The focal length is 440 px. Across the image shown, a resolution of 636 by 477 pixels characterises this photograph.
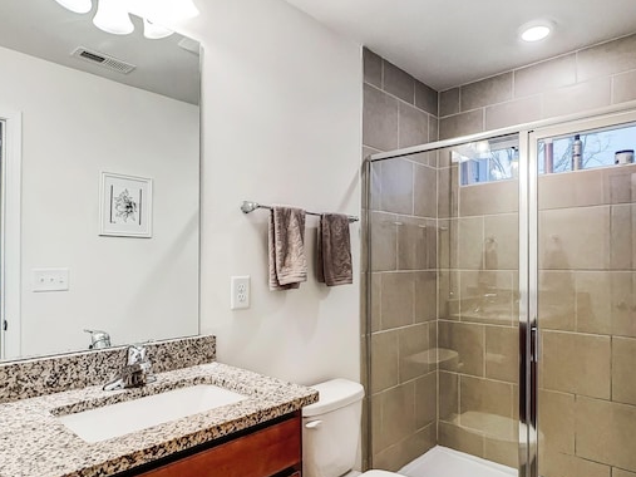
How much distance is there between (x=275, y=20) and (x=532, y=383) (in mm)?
1941

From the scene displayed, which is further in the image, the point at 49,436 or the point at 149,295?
the point at 149,295

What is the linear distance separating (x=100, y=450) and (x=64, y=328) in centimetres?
58

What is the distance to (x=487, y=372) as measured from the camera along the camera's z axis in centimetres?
240

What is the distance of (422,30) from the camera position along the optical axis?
216 centimetres

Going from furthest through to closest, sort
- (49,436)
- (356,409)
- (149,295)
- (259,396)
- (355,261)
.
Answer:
(355,261)
(356,409)
(149,295)
(259,396)
(49,436)

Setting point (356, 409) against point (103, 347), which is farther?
point (356, 409)

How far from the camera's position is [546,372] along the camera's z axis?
2.05 m

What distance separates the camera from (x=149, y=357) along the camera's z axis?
147cm

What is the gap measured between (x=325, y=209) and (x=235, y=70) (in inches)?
28.1

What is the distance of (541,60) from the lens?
241 centimetres

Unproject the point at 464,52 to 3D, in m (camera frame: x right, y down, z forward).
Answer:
(0.80, -1.00, 2.35)

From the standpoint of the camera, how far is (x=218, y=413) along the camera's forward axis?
1078 mm

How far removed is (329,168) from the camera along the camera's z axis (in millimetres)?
2133

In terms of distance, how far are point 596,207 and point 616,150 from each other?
0.31 meters

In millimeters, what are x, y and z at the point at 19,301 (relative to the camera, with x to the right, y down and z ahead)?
(-825, 178, 1275)

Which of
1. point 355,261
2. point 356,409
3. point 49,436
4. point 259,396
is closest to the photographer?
point 49,436

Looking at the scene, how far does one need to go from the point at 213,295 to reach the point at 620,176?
1933 mm

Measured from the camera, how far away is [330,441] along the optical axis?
168cm

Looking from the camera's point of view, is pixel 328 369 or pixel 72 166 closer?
pixel 72 166

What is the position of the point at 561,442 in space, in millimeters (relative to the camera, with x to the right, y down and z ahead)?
(1244, 1041, 2128)

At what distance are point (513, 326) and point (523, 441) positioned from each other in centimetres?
54

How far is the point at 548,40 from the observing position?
2.20 m
